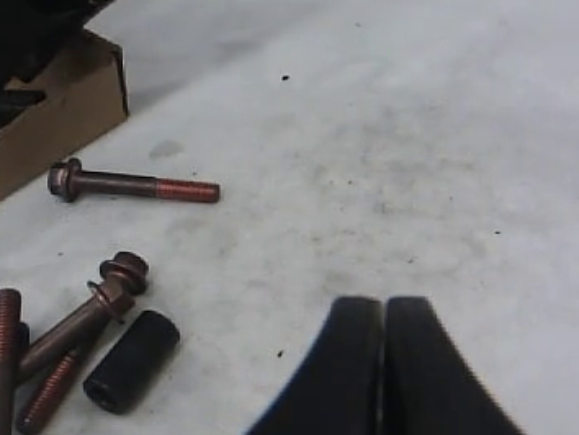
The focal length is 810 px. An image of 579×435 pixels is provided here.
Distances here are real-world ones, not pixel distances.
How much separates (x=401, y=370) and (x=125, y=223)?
285 millimetres

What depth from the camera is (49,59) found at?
0.383 meters

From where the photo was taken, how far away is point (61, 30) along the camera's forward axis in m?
0.367

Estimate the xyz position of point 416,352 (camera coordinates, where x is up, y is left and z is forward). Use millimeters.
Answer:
(-16, -15, 98)

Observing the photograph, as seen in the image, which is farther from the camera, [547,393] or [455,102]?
[455,102]

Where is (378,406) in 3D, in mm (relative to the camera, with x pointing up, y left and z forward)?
(-23, -11, 103)

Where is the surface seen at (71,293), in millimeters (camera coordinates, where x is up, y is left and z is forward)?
(-30, 86, 339)

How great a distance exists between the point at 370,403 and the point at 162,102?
356mm

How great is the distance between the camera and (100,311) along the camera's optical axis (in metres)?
0.305

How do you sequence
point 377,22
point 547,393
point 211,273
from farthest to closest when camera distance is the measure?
1. point 377,22
2. point 211,273
3. point 547,393

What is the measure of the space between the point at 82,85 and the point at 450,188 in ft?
0.587

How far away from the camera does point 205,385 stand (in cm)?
30.5

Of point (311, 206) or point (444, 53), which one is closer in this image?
point (311, 206)

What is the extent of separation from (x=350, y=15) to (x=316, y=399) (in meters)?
0.422

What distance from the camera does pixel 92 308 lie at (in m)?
0.304

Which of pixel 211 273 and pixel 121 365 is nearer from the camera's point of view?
pixel 121 365

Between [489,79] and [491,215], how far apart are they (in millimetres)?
106

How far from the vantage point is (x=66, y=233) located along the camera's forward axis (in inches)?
14.34

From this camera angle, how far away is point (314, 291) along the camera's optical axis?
13.03 inches

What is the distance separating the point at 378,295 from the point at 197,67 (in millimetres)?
190

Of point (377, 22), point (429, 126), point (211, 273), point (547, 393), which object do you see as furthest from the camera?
point (377, 22)

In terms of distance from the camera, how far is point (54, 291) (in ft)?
1.117

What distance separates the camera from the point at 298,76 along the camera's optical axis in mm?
440
